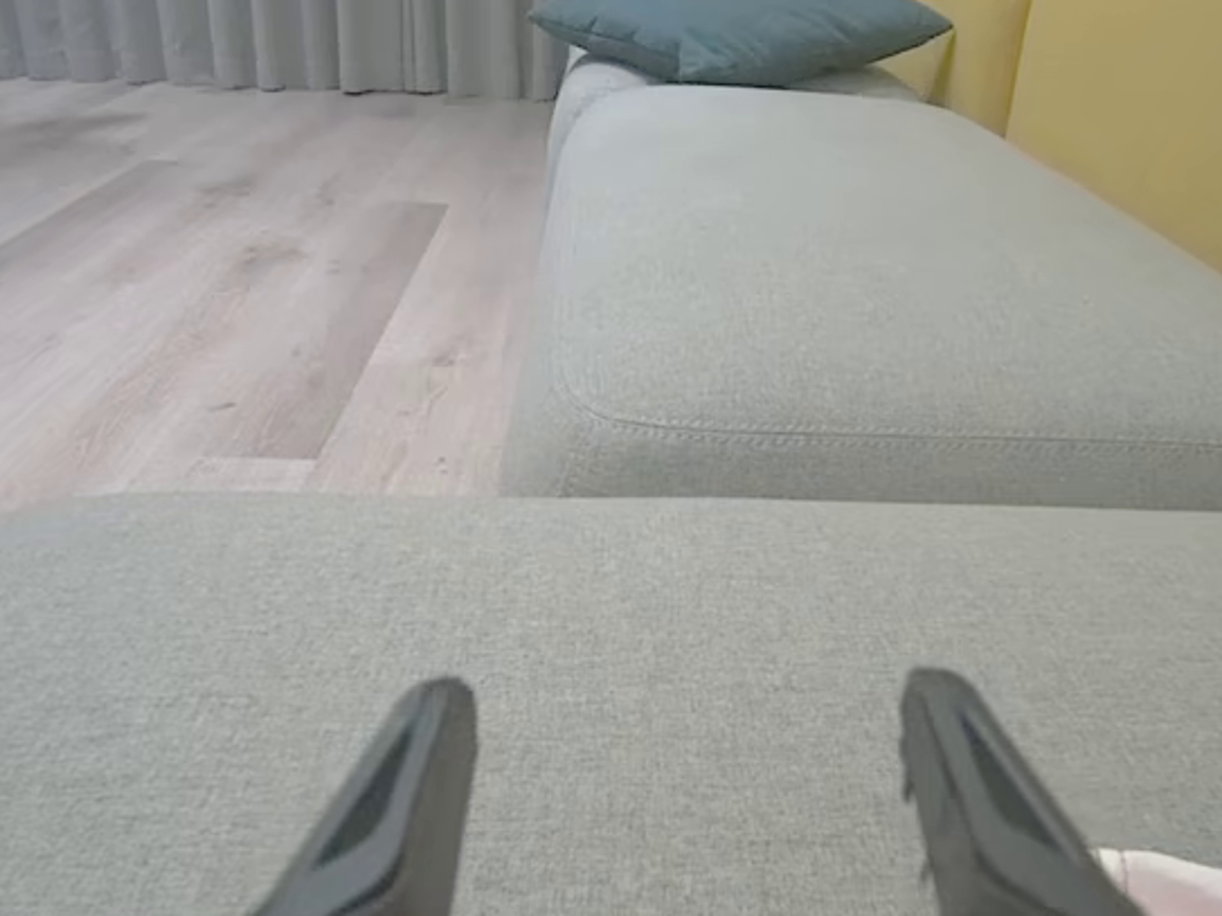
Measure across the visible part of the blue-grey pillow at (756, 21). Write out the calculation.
True size ≈ 63.5 cm
Opposite edges: (534, 21), (946, 21)
Size in the image = 946 - 534 = 412 px
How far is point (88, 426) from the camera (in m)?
1.309
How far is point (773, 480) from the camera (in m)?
0.599
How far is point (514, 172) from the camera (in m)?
2.574
